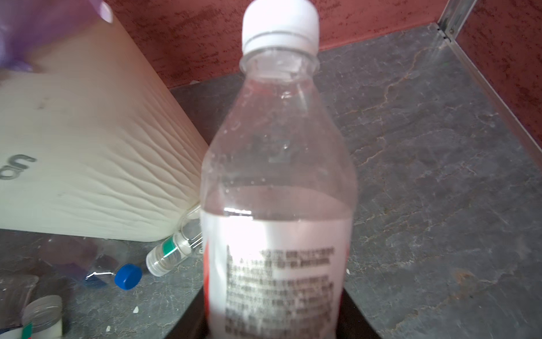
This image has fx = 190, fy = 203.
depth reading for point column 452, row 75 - 35 cm
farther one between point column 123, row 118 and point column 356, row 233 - point column 356, row 233
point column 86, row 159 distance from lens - 17 cm
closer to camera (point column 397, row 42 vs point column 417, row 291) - point column 417, row 291
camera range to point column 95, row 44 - 16 cm
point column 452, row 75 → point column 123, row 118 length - 51 cm
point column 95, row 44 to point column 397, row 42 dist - 52 cm
